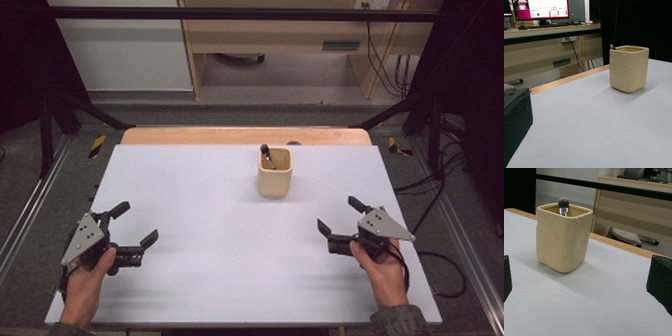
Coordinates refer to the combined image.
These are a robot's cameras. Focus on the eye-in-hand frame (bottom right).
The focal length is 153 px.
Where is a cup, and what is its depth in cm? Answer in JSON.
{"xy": [563, 238], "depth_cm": 24.0}
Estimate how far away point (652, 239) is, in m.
1.991
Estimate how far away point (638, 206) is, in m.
1.260
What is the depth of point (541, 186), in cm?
176.3
